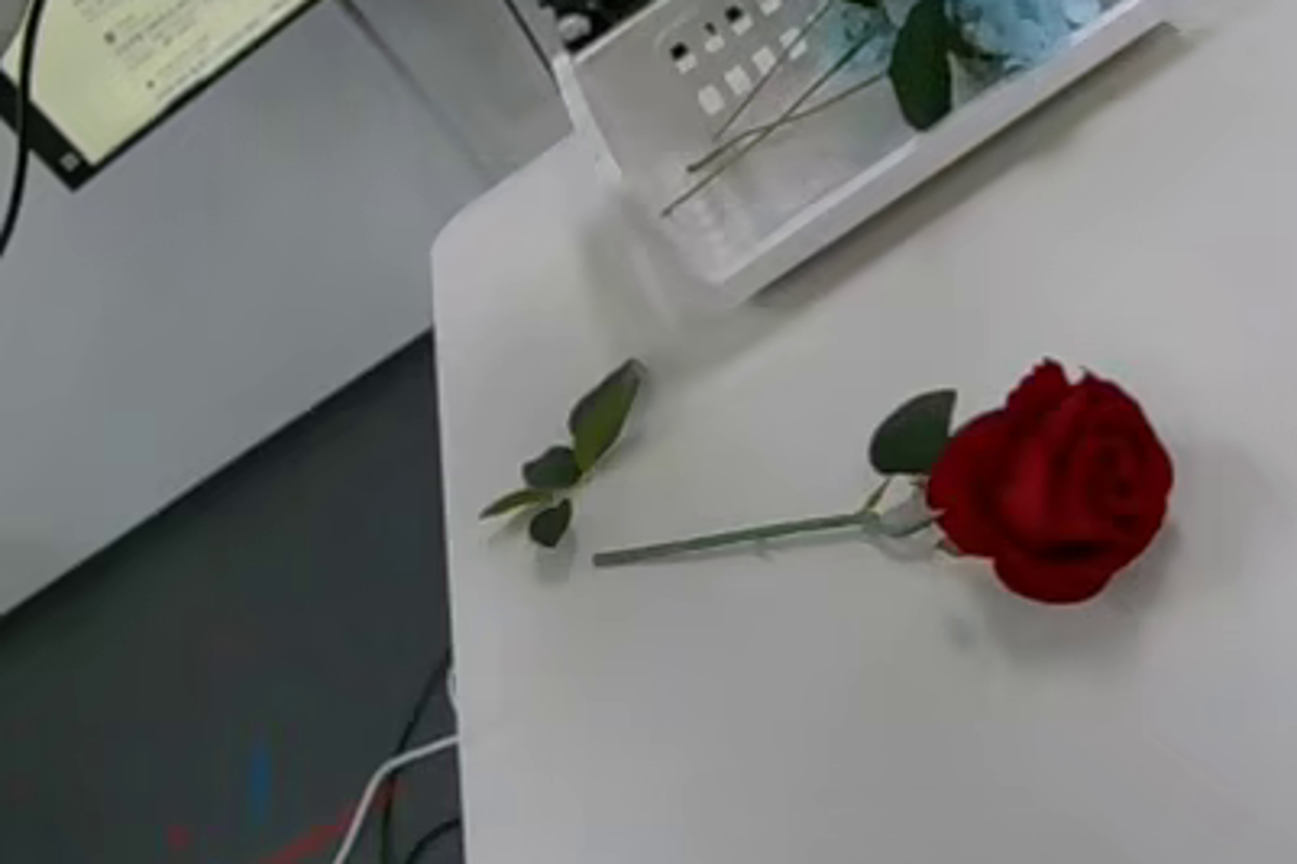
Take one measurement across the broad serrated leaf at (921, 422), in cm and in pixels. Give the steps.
Real span ≈ 4.6 cm
Endpoints: (887, 475), (944, 389)
Apparent span = sqrt((944 - 887)^2 + (475 - 389)^2) = 103 px
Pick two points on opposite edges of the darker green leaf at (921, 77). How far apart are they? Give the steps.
Real span ≈ 7.2 cm
Endpoints: (916, 6), (925, 128)
Apparent span = sqrt((925 - 916)^2 + (128 - 6)^2) = 122 px
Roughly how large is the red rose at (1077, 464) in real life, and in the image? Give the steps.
Real span ≈ 8.4 cm
Endpoints: (983, 559), (1136, 406)
Apparent span = sqrt((1136 - 983)^2 + (559 - 406)^2) = 216 px
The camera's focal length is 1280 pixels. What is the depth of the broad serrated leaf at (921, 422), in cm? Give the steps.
Depth = focal length * real span / apparent span = 1280 * 4.6 / 103 = 57.2 cm
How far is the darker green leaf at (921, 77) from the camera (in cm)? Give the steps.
Depth = focal length * real span / apparent span = 1280 * 7.2 / 122 = 75.5 cm
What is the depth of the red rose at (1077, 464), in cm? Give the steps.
Depth = focal length * real span / apparent span = 1280 * 8.4 / 216 = 49.8 cm
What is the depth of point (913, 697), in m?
0.51
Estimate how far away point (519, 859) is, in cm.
55.1
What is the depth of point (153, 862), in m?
1.98
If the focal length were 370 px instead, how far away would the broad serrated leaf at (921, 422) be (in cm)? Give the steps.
Depth = focal length * real span / apparent span = 370 * 4.6 / 103 = 16.5 cm
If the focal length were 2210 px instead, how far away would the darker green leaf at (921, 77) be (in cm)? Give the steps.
Depth = focal length * real span / apparent span = 2210 * 7.2 / 122 = 130.4 cm
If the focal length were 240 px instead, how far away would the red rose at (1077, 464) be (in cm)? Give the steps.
Depth = focal length * real span / apparent span = 240 * 8.4 / 216 = 9.3 cm
